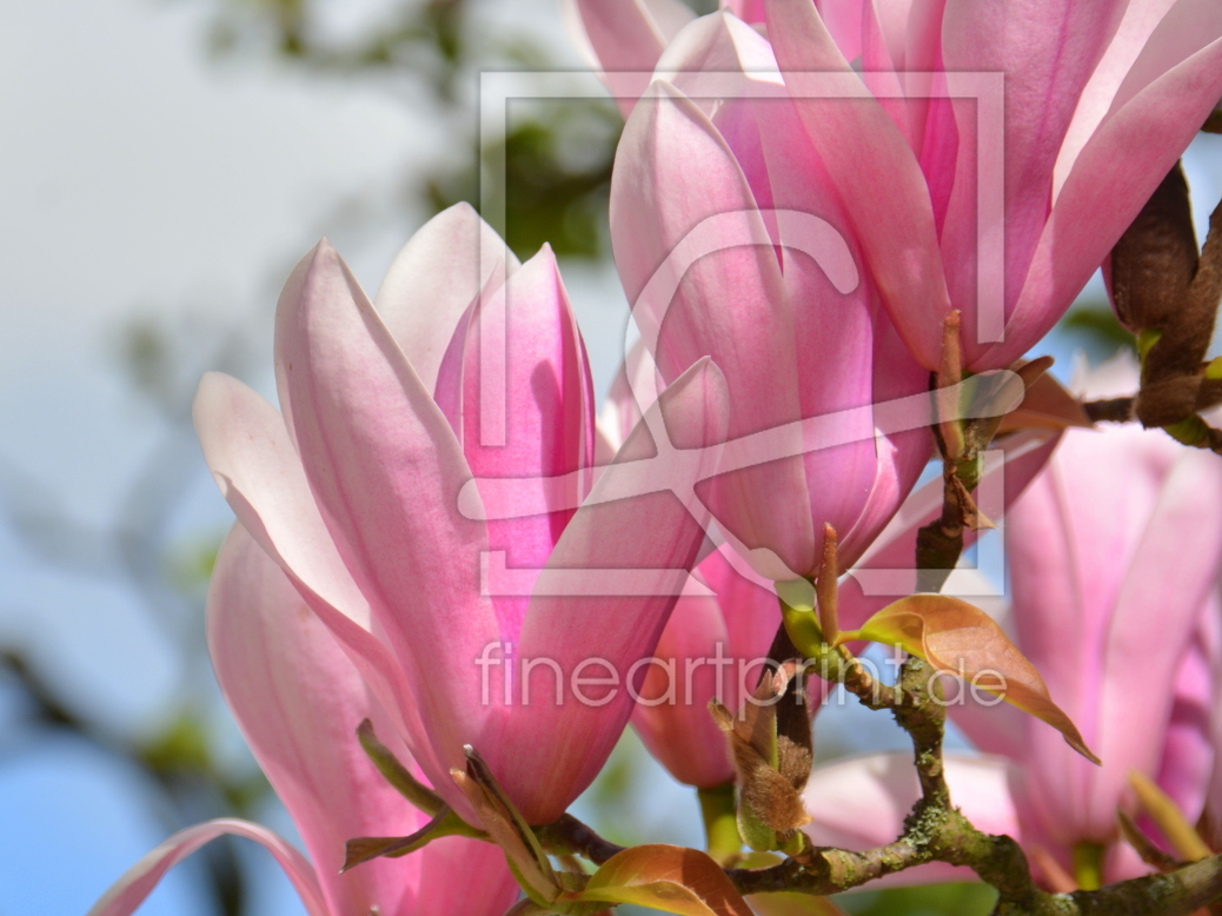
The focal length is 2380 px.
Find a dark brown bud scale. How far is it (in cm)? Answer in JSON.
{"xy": [1156, 258], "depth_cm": 42.1}
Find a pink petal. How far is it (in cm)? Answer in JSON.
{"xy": [389, 492], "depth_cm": 38.2}
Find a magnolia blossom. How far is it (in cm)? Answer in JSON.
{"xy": [977, 8], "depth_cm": 38.6}
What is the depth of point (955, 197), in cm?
39.8
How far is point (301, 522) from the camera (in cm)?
40.9
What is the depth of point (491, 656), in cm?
39.4
